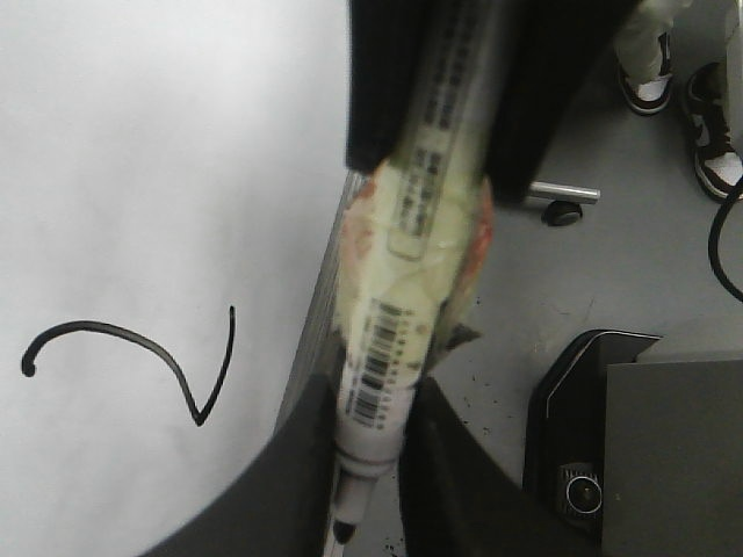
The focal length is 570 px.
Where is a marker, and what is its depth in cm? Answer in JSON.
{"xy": [416, 229], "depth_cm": 8.3}
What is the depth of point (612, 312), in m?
1.097
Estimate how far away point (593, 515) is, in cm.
78.6
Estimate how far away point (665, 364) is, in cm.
73.0
